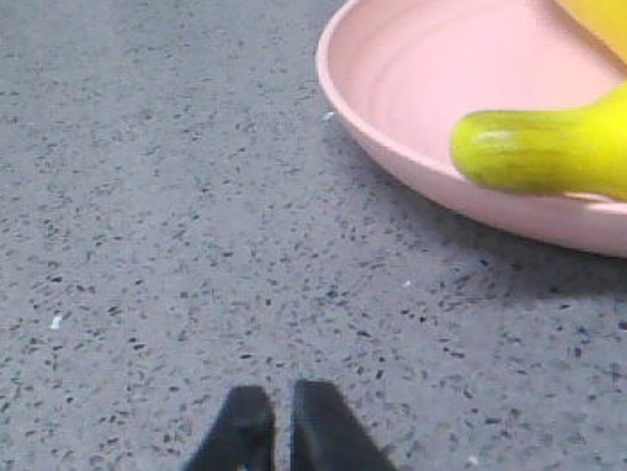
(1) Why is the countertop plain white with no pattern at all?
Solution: It isn't plain white; the surface is grey with dark speckles.
(2) Q: distance between the pink plate at pixel 421,70 and pixel 175,45? Roughly is fine.
Solution: 5 inches
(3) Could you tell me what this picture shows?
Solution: A pink dish holding yellow items, one with a greenish tip, sits on a speckled grey surface, with the dark tips of a gripper at the bottom edge.
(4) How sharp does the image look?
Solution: A bit soft and grainy
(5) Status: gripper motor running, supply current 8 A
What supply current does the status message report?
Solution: It reports a supply current of 8 A.
